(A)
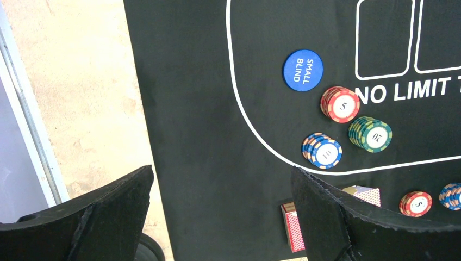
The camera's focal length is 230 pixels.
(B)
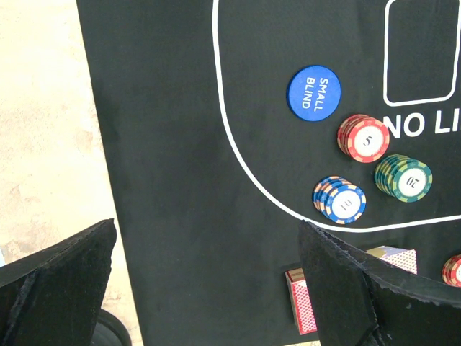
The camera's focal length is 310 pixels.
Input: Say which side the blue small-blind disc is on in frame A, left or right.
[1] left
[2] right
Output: [2] right
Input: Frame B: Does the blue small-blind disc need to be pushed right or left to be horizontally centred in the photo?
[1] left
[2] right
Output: [1] left
